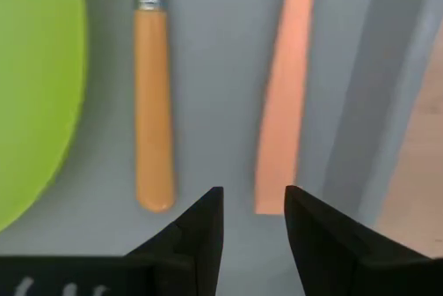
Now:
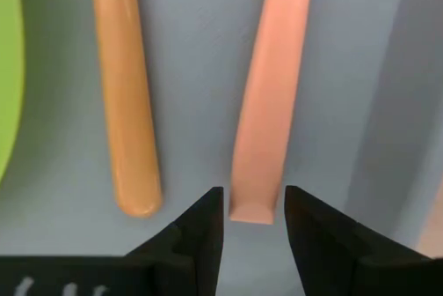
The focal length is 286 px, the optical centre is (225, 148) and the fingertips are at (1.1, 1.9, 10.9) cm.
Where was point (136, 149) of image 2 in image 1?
[158, 156]
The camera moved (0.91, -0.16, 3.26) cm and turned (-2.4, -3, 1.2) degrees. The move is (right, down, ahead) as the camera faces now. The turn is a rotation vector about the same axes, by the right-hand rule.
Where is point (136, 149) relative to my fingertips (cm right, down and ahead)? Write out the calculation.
In image 1: (158, 156)
Lens distortion: small
With the camera's turn undone = (158, 156) rotated by (2.4, 3, -1.2) degrees = (174, 145)
Shift in x = 174 − 136 = 38 px
Pixels from centre = 174 − 225 = -51 px
Depth = (focal length × move right − pixels from centre × move ahead) / shift = (286 × 0.91 − (-51) × 3.26) / 38 = (260.26 − (-166.26)) / 38 = 426.52 / 38 = 11.2 cm
Right of the camera = (x − centre x) × depth / focal length = (136 − 225) × 11.2 / 286 = -3.5 cm
Down from the camera = (y − centre y) × depth / focal length = (149 − 148) × 11.2 / 286 = 0.0 cm
From the fingertips = (right, down, depth) − fingertips = (-3.5, 0.0, 11.2) − (1.1, 1.9, 10.9) = (-4.6, -1.9, 0.3) cm
Between the fingers? maybe
